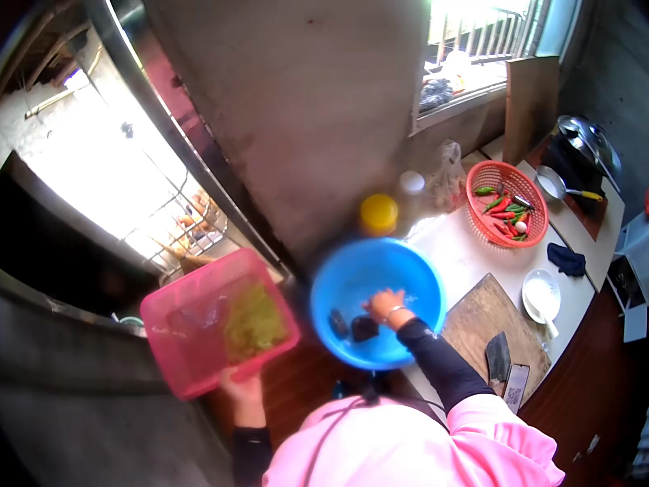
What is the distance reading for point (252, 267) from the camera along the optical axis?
1.749 feet

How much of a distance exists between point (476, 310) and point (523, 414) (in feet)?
3.970

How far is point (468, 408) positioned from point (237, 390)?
37.2 cm

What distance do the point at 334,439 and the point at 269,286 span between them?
350 mm

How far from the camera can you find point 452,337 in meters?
0.555

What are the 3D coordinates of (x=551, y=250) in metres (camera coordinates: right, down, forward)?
(0.808, 0.022, 0.613)

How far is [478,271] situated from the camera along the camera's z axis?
0.667 meters

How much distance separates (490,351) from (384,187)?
0.545 m

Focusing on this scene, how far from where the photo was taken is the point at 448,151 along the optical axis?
2.066 feet

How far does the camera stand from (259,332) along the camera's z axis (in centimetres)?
48.1

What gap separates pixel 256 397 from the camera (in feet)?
1.274

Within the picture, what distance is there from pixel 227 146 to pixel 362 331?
0.535 metres

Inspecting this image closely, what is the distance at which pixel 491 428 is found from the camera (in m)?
0.153

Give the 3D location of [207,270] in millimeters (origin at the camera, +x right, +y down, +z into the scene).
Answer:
(-256, 58, 500)

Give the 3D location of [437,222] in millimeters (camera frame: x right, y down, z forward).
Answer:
(358, -68, 733)

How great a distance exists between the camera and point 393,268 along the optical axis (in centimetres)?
62.9

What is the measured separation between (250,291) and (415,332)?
0.352 m

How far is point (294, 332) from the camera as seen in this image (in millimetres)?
479
